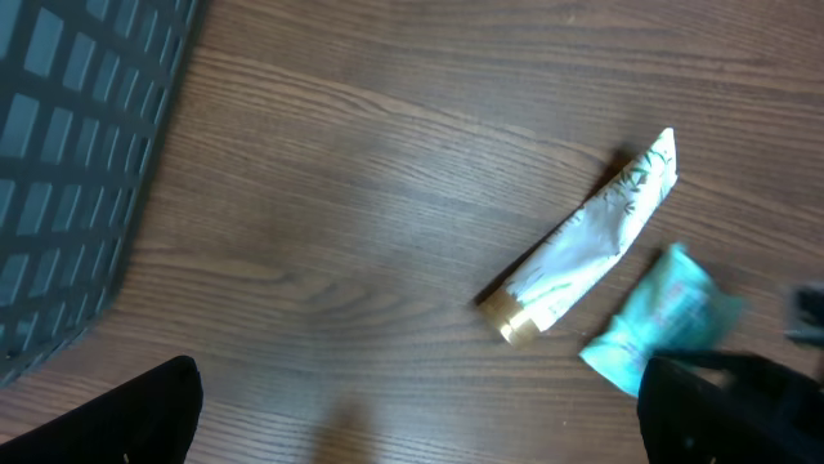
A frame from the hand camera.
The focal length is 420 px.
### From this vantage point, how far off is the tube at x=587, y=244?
I'd estimate 0.337 meters.

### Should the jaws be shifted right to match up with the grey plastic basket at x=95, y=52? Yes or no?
no

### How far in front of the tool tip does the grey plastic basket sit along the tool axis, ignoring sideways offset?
Still 0.161 meters.

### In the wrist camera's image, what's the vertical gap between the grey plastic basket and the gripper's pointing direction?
Should be 0.062 meters up.

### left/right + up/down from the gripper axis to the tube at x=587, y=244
The gripper should go 0.141 meters right and 0.084 meters down.

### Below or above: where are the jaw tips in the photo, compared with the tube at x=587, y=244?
The jaw tips appear below the tube at x=587, y=244 in the photo.

